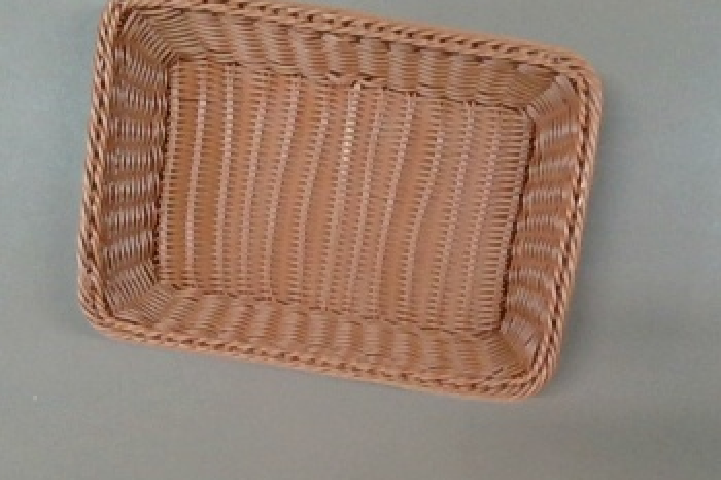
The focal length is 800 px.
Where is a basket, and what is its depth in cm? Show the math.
Pixel: (328, 190)
Edge pixels: (88, 150), (579, 232)
Apparent size = √((579 − 88)² + (232 − 150)²) = 498 px
True size ≈ 34.3 cm
Depth = focal length × true size / apparent size = 800 × 34.3 / 498 = 55.1 cm
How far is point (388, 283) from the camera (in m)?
0.617
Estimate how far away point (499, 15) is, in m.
0.587
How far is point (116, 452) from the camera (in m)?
0.644
